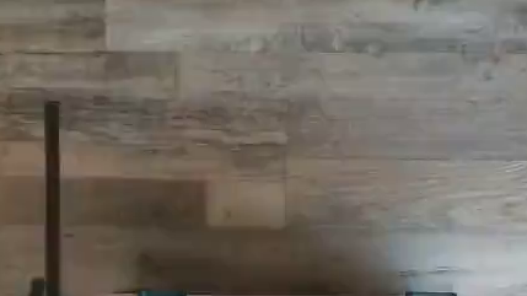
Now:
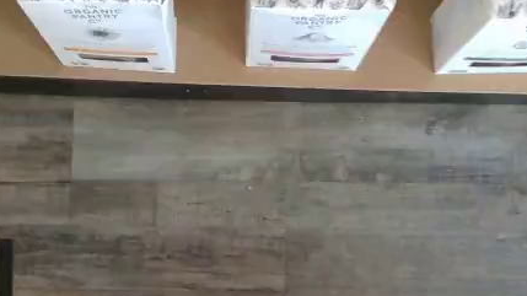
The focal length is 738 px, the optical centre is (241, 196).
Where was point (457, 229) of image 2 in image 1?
[436, 92]
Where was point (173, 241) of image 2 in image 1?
[192, 103]
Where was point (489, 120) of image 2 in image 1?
out of view
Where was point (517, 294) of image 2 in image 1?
[486, 148]
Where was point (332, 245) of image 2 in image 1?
[327, 106]
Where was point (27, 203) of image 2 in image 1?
[69, 70]
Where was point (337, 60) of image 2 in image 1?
out of view
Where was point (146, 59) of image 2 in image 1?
out of view
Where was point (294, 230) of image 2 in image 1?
[295, 94]
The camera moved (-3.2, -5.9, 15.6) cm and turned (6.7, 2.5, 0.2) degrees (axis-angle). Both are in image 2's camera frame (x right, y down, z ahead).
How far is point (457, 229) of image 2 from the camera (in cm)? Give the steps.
Same point in image 1: (436, 92)
Lens distortion: small
With the camera's turn undone = (436, 92) rotated by (-6.7, -2.5, -0.2) degrees = (400, 179)
Disparity in x = 400 - 457 = -57 px
Pixels from centre = 400 - 241 = 159 px
Depth = (focal length * move right - pixels from centre * move ahead) / disparity = (738 * (-3.2) - 159 * 15.6) / (-57) = (-2361.6 - 2480.4) / (-57) = -4842 / (-57) = 84.9 cm
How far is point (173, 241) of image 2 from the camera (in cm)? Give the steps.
Same point in image 1: (192, 103)
Lens distortion: small
With the camera's turn undone = (192, 103) rotated by (-6.7, -2.5, -0.2) degrees = (160, 190)
Disparity in y = 190 - 241 = -51 px
Pixels from centre = 190 - 196 = -6 px
Depth = (focal length * move down - pixels from centre * move ahead) / disparity = (738 * (-5.9) - (-6) * 15.6) / (-51) = (-4354.2 - (-93.6)) / (-51) = -4260.6 / (-51) = 83.5 cm
